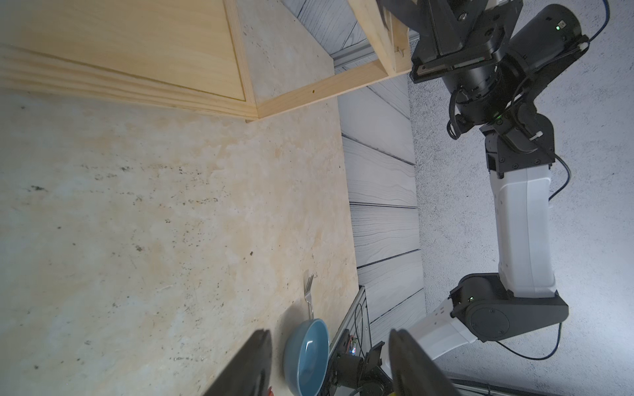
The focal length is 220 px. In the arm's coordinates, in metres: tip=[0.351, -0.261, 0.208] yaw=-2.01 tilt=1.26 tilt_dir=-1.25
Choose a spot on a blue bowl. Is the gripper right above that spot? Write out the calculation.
Blue bowl: pixel (313, 359)
Going straight down, the gripper lands at: (99, 307)
Offset right in the picture: about 0.322 m
Offset up in the picture: about -0.126 m
Picture right, in the arm's axes = (cos(yaw), sin(yaw)) = (cos(-2.01), sin(-2.01)) = (-0.425, -0.905)
Picture up, in the arm's axes = (-sin(yaw), cos(yaw)) = (0.905, -0.425)
Move = offset right * picture right + offset up * picture up = 0.322 * (-0.425, -0.905) + (-0.126) * (0.905, -0.425) = (-0.251, -0.238) m
New position = tip + move = (0.351, -0.261) + (-0.251, -0.238) = (0.100, -0.499) m
Length of the move = sqrt((-0.251)^2 + (-0.238)^2) = 0.346 m
Lined up (within 0.02 m)? 0.346 >= 0.02, so no
